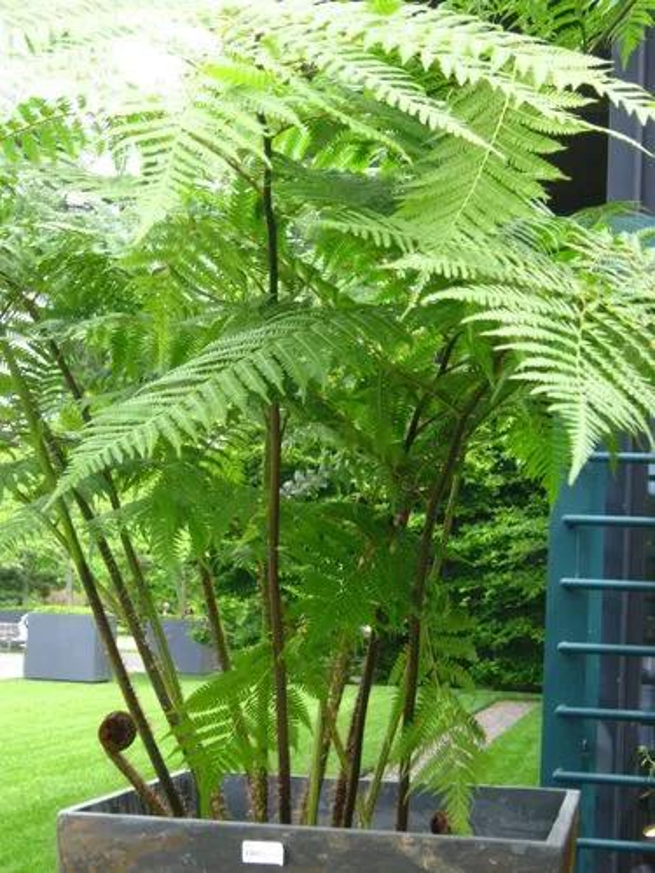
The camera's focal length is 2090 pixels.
- est. distance the fern frond at (x=222, y=383) to the brown fern stem at (x=276, y=510): 0.33 meters.
- est. distance the planter rim at (x=275, y=826) to point (x=77, y=308): 1.12 meters.
- est. distance point (x=124, y=337) to point (x=35, y=217): 0.31 meters.
- the fern frond at (x=222, y=383) camera depth: 3.71 meters.
- the brown fern stem at (x=276, y=510) observed depth: 3.93 meters.
- the planter rim depth (from camera): 3.88 meters.
- point (x=35, y=217) camera range: 4.14 meters.
- depth reading for point (x=374, y=318): 3.85 meters.
